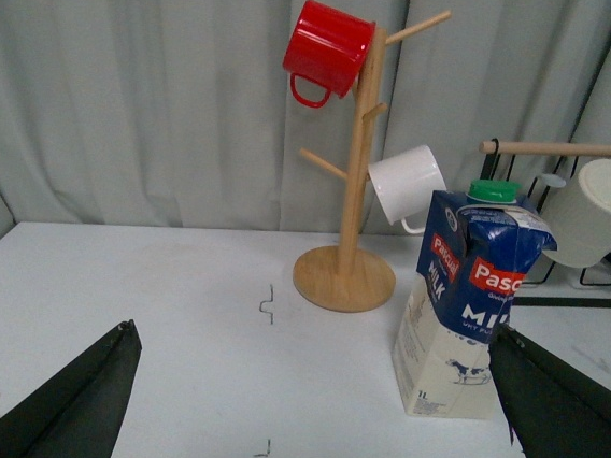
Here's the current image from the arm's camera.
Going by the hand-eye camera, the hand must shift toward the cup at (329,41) up.
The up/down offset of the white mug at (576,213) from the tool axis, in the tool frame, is 5.0 inches down.
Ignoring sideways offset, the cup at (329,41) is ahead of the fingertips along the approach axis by 12.8 inches.
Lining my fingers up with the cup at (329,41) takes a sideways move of 1.8 inches right.
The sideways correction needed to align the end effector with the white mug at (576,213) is 12.0 inches right.
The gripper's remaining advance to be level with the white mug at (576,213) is 12.0 inches.
